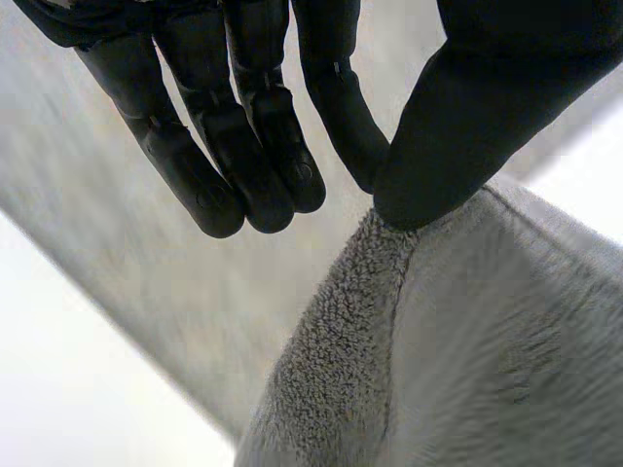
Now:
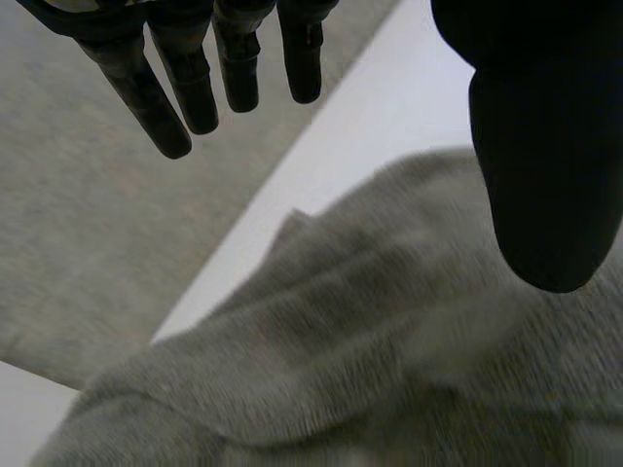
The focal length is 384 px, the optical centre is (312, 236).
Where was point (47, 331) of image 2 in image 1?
[206, 360]
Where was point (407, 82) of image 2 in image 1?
out of view
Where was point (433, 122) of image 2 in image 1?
out of view
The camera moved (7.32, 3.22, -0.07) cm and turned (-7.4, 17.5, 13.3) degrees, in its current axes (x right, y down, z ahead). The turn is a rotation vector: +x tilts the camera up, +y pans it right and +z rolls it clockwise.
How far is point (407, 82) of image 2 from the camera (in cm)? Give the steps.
Match in image 1: out of view, so can't triangulate
Depth by eye: about 43.7 cm
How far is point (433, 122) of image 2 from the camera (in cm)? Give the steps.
Match in image 1: out of view, so can't triangulate
Depth by eye: about 35.6 cm
